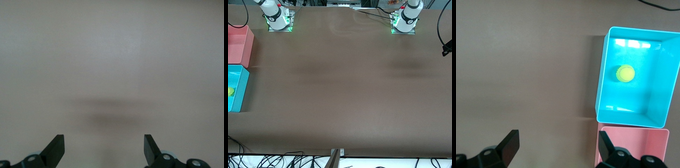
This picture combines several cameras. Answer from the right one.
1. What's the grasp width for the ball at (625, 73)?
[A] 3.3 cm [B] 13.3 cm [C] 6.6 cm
C
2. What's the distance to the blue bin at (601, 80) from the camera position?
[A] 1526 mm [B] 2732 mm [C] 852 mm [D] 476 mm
D
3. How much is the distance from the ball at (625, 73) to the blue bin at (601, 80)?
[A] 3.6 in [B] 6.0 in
A
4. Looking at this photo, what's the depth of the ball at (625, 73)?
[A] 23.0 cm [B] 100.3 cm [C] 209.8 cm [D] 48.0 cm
D
